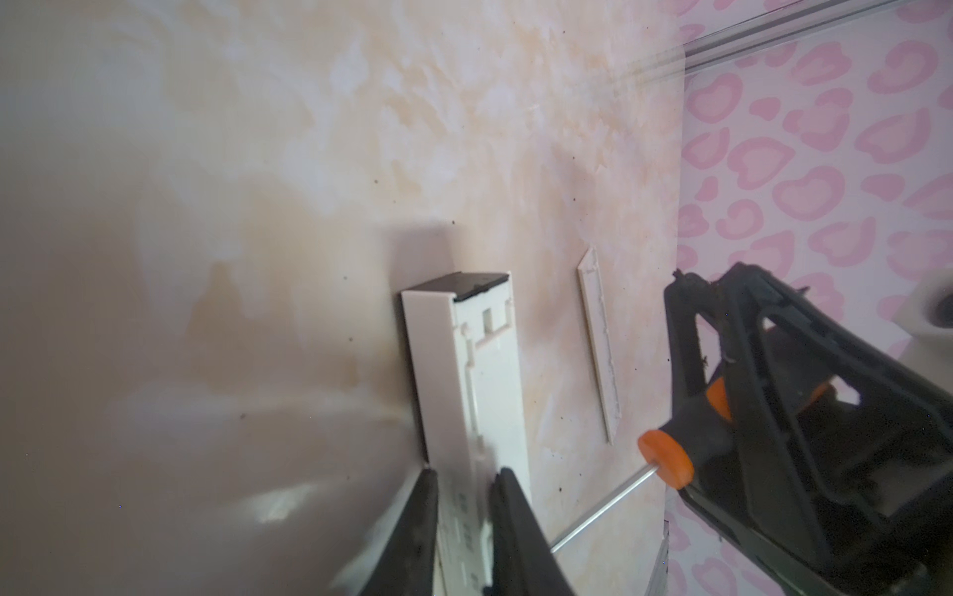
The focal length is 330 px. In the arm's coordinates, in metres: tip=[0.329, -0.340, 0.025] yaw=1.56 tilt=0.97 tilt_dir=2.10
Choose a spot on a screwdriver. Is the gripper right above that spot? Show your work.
Screwdriver: at (696, 437)
Going straight down, the gripper lands at: (461, 490)
Error right in the image ≈ 0.072 m
Error up in the image ≈ 0.003 m
Image right, in the arm's axes = (cos(yaw), sin(yaw)) = (cos(1.56), sin(1.56)) = (0.011, 1.000)
Image up, in the arm's axes = (-sin(yaw), cos(yaw)) = (-1.000, 0.011)
Move = error right × image right + error up × image up = 0.072 × (0.011, 1.000) + 0.003 × (-1.000, 0.011) = (-0.002, 0.072) m
Target = tip + move = (0.329, -0.340) + (-0.002, 0.072) = (0.327, -0.268) m
Length of the move = √((-0.002)² + 0.072²) = 0.072 m
Lined up (within 0.02 m)? 0.072 ≥ 0.02, so no
